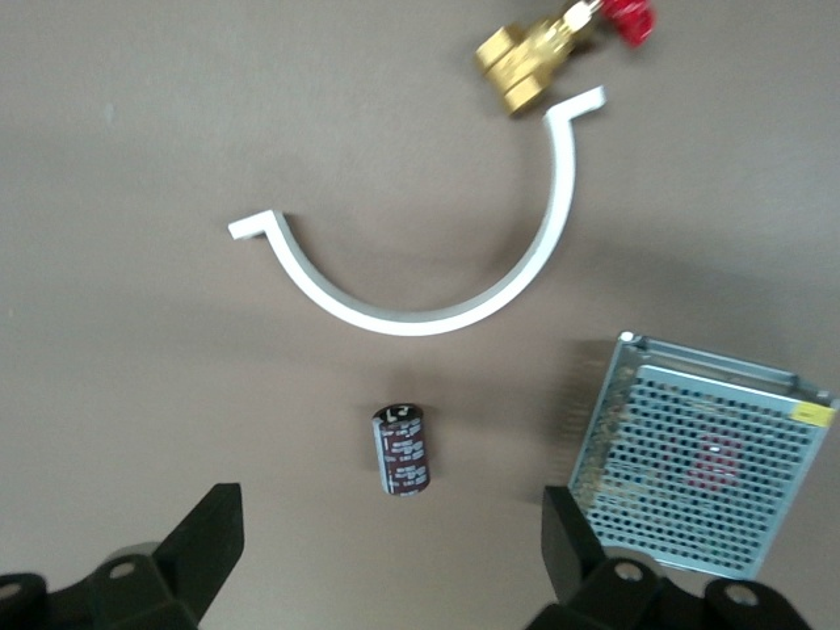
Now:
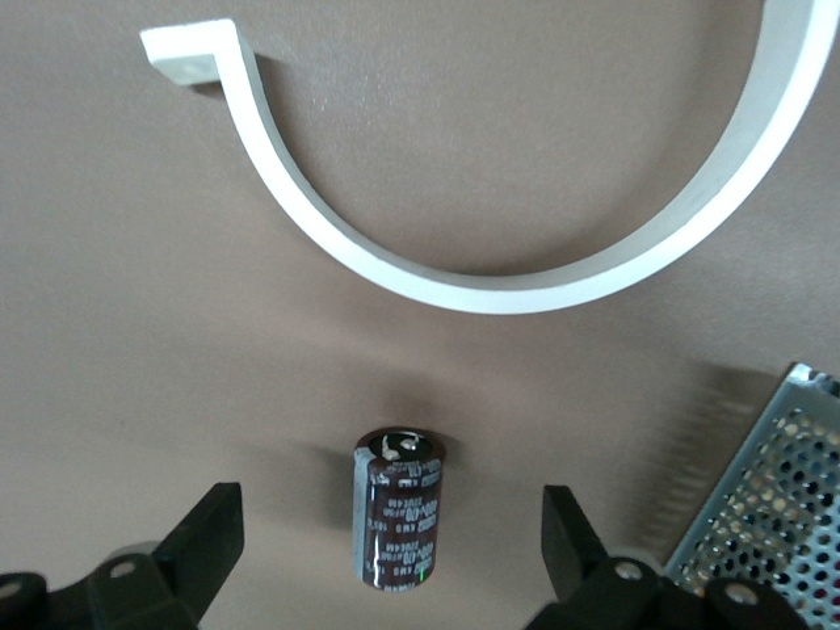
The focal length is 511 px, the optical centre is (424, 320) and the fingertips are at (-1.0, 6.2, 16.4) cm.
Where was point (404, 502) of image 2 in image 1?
[402, 443]
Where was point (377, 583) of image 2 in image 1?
[394, 492]
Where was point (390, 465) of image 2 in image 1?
[391, 424]
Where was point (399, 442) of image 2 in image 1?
[397, 412]
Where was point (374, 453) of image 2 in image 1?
[382, 419]
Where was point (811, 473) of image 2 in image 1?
[637, 398]
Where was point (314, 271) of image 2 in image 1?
[332, 324]
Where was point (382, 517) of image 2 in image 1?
[391, 454]
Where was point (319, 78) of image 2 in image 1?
[322, 218]
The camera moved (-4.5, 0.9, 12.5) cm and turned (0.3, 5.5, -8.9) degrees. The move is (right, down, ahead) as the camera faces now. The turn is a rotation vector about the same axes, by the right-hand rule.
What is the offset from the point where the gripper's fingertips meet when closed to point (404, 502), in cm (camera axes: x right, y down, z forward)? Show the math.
Match in image 1: (402, 443)
Lens distortion: small
Corrected for the turn = (402, 443) rotated by (-0.3, -5.5, 8.9) degrees = (333, 438)
Disparity in x = 333 − 404 = -71 px
Pixels from centre = 333 − 424 = -91 px
Depth = (focal length × move right − pixels from centre × move ahead) / disparity = (511 × (-4.5) − (-91) × 12.5) / (-71) = (-2299.5 − (-1137.5)) / (-71) = -1162 / (-71) = 16.4 cm
Right of the camera = (x − centre x) × depth / focal length = (404 − 424) × 16.4 / 511 = -0.6 cm
Down from the camera = (y − centre y) × depth / focal length = (502 − 320) × 16.4 / 511 = 5.8 cm
From the fingertips = (right, down, depth) − fingertips = (-0.6, 5.8, 16.4) − (-1.0, 6.2, 16.4) = (0.4, -0.4, 0.0) cm
Between the fingers? yes
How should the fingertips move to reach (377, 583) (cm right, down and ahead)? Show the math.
Match in image 1: (394, 492)
Lens distortion: small
Corrected for the turn = (394, 492) rotated by (-0.3, -5.5, 8.9) degrees = (317, 487)
Disparity in y = 487 − 583 = -96 px
Pixels from centre = 487 − 320 = 167 px
Depth = (focal length × move down − pixels from centre × move ahead) / disparity = (511 × 0.9 − 167 × 12.5) / (-96) = (459.9 − 2087.5) / (-96) = -1627.6 / (-96) = 17.0 cm
Right of the camera = (x − centre x) × depth / focal length = (377 − 424) × 17.0 / 511 = -1.6 cm
Down from the camera = (y − centre y) × depth / focal length = (583 − 320) × 17.0 / 511 = 8.7 cm
From the fingertips = (right, down, depth) − fingertips = (-1.6, 8.7, 17.0) − (-1.0, 6.2, 16.4) = (-0.6, 2.5, 0.6) cm
Between the fingers? no
